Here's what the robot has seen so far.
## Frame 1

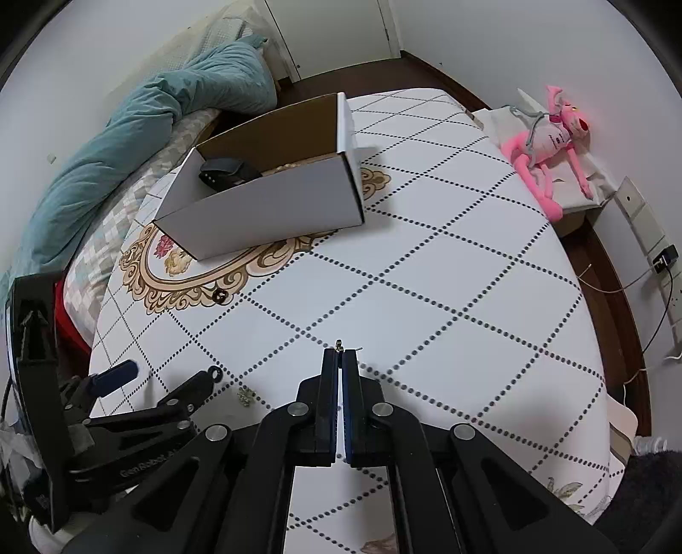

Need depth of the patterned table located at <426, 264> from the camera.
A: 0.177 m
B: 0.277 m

A

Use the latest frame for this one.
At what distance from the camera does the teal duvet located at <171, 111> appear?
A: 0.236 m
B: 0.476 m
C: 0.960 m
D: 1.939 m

B

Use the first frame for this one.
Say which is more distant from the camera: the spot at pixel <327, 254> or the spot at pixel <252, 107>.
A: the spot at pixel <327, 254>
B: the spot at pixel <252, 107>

B

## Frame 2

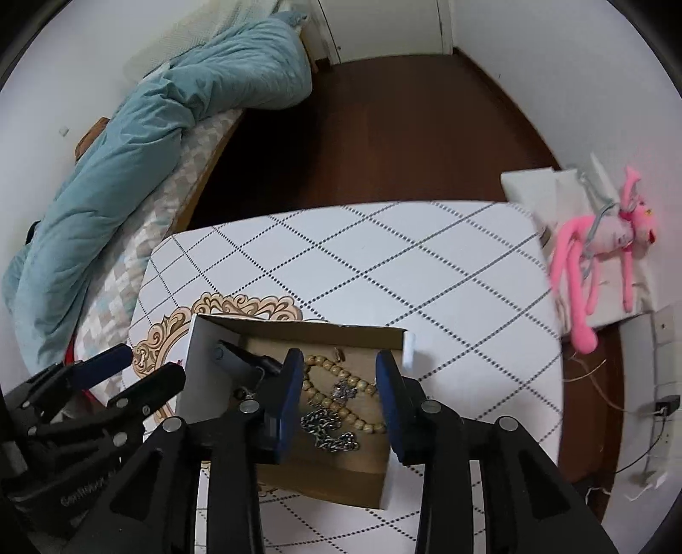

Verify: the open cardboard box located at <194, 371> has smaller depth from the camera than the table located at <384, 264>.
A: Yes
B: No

A

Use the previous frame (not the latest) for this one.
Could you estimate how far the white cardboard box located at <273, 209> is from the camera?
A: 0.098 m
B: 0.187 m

B

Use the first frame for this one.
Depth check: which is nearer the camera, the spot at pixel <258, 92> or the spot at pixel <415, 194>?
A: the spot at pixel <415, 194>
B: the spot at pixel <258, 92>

A

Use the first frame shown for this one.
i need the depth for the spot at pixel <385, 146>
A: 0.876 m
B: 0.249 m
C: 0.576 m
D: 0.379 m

B

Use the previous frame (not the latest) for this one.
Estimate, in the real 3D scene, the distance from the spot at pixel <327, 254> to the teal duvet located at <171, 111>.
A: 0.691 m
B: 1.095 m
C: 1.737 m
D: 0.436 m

A

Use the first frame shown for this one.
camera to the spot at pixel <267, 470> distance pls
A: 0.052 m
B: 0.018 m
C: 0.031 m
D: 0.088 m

A

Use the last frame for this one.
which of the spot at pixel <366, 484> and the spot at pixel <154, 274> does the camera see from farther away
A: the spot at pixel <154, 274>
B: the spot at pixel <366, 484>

A

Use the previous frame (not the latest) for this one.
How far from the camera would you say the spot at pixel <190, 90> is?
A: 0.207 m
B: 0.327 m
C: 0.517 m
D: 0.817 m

C

